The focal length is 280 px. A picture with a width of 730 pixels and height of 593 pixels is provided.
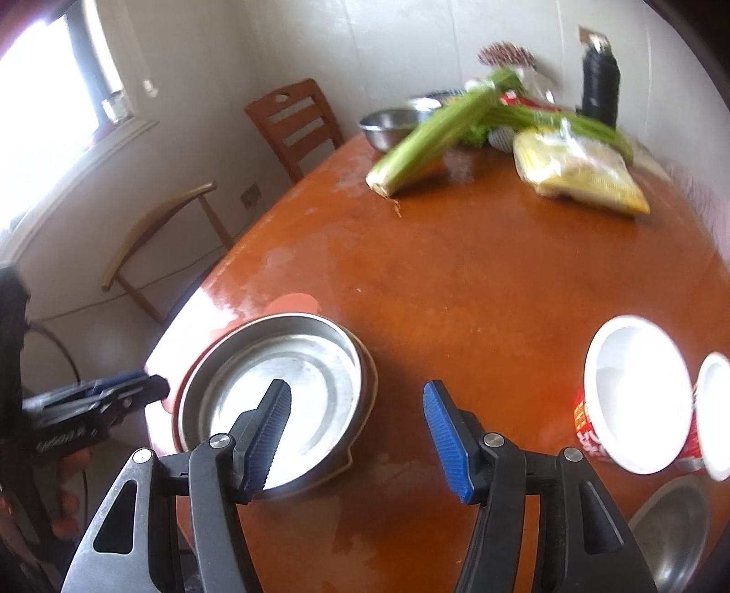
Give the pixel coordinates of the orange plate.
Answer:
[292,301]

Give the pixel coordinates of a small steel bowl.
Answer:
[671,525]

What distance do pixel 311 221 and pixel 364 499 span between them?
1.067 feet

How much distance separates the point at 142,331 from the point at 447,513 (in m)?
1.003

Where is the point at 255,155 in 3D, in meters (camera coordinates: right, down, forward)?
(-0.468, -0.699, 1.059)

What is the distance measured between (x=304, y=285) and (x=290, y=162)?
84.6cm

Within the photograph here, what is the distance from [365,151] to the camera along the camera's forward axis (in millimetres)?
481

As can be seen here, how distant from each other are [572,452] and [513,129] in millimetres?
507

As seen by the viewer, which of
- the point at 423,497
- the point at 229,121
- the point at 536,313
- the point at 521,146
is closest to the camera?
the point at 423,497

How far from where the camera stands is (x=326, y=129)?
3.387ft

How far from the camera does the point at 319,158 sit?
3.968 ft

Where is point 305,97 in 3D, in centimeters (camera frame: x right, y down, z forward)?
(-22.6, -89.0, 90.7)

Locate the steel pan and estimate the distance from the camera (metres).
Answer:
(297, 379), 0.183 metres

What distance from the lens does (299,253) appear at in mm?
322

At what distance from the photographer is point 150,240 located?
724 mm

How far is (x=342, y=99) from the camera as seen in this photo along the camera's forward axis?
3.165 feet

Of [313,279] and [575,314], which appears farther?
[313,279]

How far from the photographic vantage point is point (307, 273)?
0.971 feet

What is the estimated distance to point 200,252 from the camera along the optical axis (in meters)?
0.916

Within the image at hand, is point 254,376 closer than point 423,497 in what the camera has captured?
No
